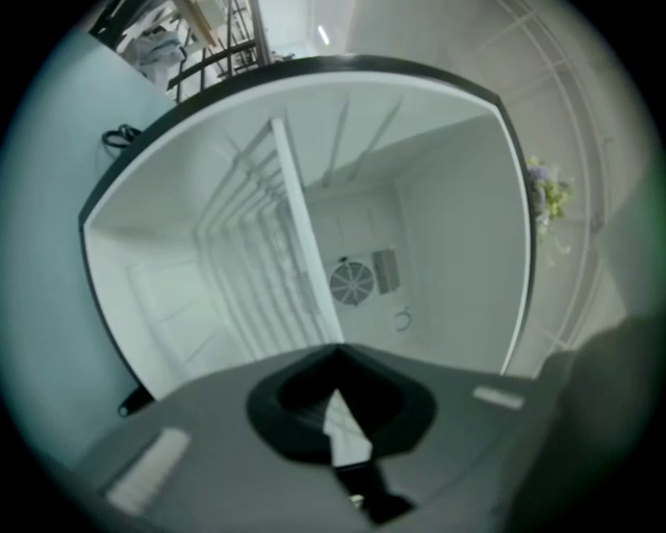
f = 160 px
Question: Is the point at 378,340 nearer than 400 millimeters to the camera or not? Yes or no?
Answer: yes

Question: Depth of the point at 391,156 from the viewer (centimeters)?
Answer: 16.1 centimeters

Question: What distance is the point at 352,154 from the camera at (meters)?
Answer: 0.144 meters

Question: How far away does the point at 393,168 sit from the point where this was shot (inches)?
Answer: 7.7 inches

